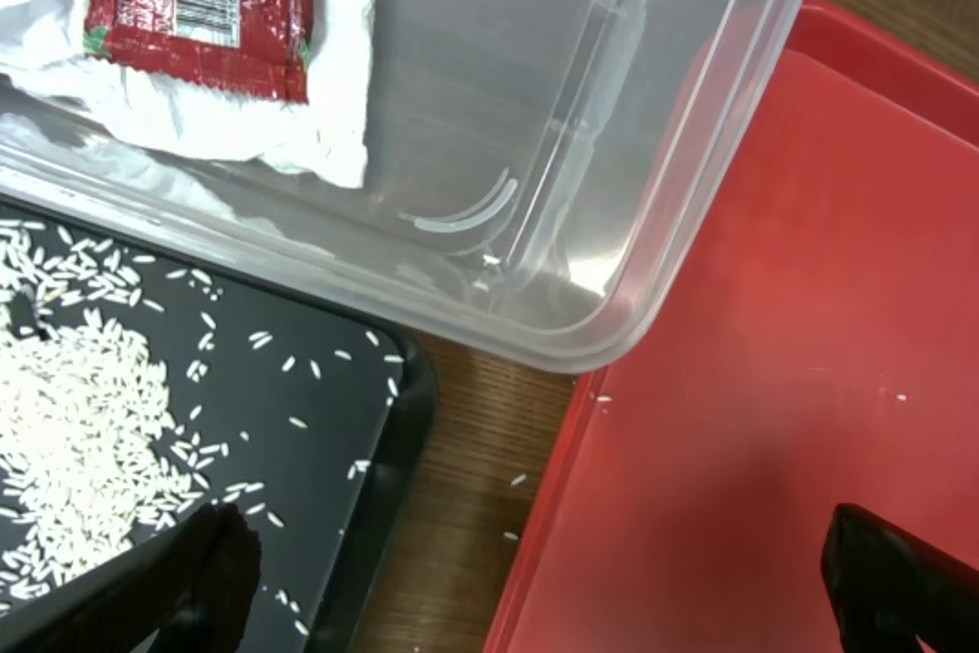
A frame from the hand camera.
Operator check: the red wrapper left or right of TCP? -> left
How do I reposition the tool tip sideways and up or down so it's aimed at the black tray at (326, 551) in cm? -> left 8.0 centimetres, then down 10.1 centimetres
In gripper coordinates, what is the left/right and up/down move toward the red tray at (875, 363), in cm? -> right 15.1 centimetres, then down 6.0 centimetres
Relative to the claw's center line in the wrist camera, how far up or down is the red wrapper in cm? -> up 7.1 centimetres
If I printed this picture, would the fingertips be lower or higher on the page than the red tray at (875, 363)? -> lower
